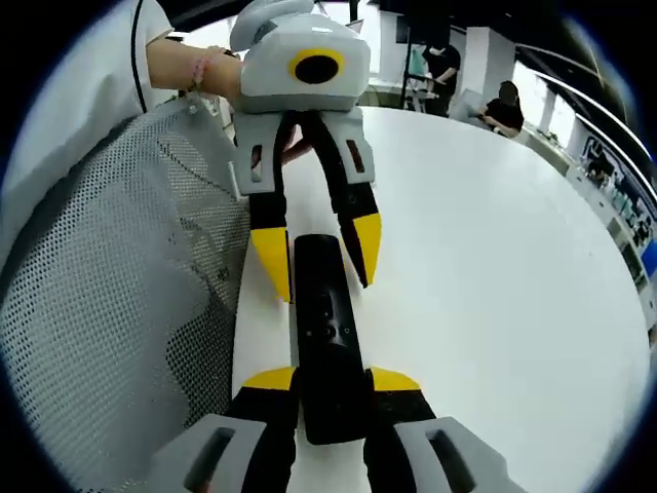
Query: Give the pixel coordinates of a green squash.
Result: This photo doesn't show any green squash.
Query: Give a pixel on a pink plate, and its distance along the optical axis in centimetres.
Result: I don't see a pink plate.
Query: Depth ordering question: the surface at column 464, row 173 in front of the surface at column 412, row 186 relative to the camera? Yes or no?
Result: no
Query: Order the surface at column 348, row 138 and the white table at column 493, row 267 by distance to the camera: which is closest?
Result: the surface at column 348, row 138
